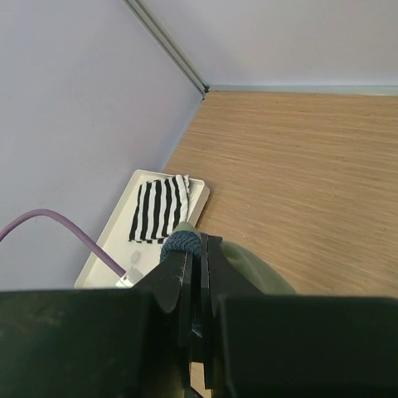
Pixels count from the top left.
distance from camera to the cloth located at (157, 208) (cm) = 85.5
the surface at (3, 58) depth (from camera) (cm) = 68.1
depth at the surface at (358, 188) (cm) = 61.0
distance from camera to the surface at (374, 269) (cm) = 53.4
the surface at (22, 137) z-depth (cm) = 74.5
